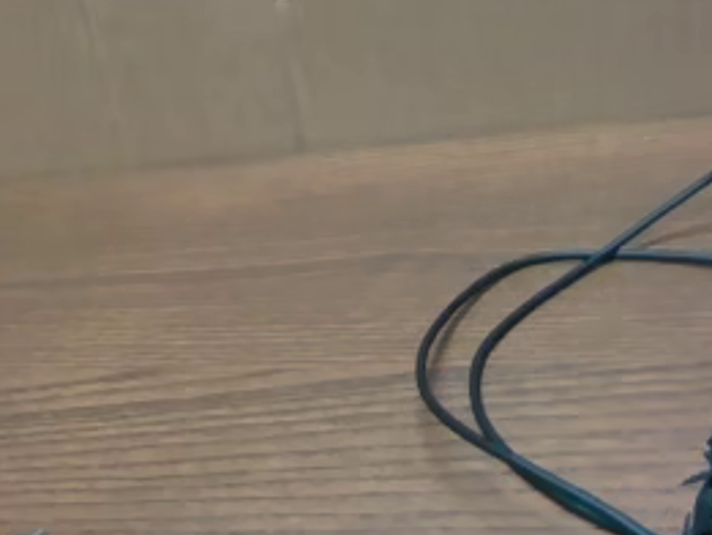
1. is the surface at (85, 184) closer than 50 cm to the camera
no
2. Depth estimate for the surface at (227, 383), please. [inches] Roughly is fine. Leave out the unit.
17
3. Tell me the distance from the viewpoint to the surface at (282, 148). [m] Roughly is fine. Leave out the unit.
0.66
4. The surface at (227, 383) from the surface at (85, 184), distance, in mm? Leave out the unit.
311
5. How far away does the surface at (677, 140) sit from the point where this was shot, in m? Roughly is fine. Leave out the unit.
0.57
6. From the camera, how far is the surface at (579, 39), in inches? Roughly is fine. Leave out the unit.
23
